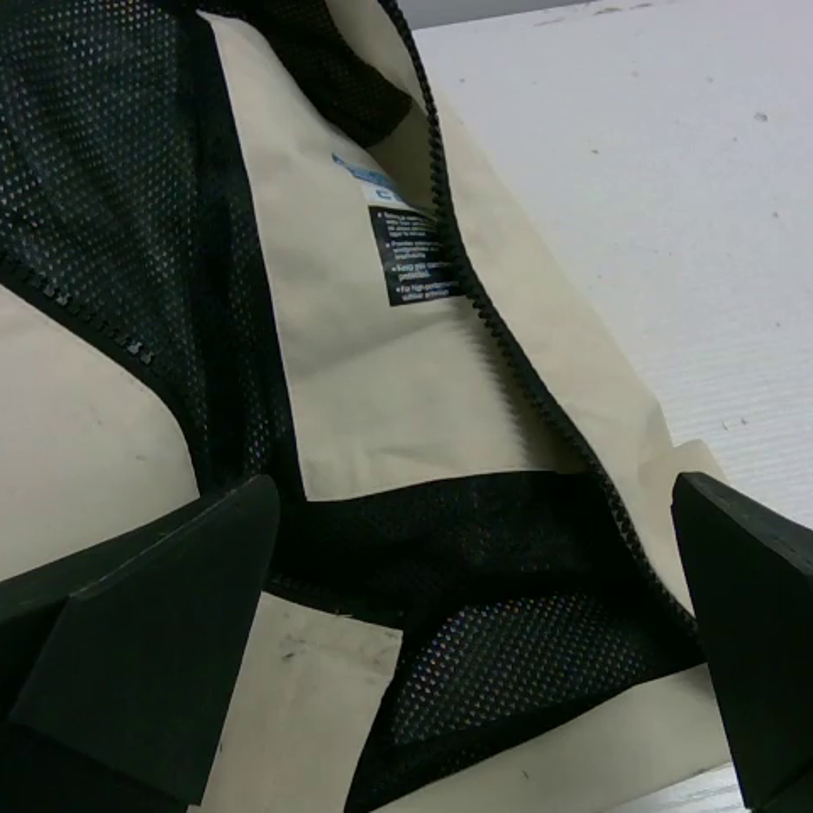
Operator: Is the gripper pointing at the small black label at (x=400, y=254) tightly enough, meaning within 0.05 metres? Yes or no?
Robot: Yes.
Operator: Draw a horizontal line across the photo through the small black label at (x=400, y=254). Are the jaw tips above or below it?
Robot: Below.
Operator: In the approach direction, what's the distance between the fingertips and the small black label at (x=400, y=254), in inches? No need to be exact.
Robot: 3 inches.
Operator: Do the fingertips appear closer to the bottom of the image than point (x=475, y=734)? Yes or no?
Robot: No.
